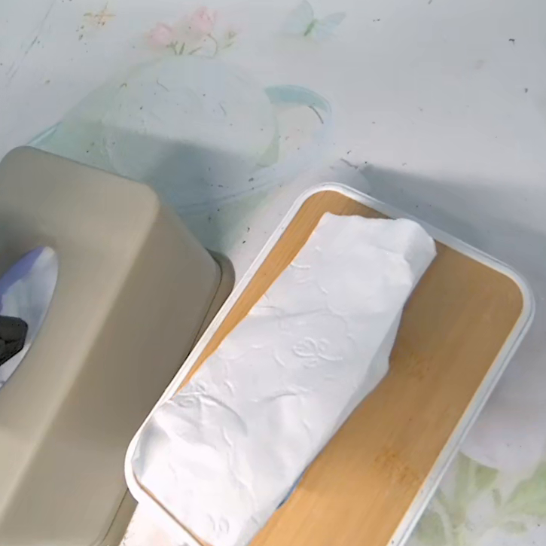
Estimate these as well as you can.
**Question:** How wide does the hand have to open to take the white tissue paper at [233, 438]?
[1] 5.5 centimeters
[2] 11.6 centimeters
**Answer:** 1

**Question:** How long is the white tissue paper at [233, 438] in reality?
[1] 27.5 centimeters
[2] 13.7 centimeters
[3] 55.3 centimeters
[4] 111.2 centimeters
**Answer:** 2

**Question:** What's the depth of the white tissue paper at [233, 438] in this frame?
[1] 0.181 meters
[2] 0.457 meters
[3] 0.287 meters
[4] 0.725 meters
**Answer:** 1

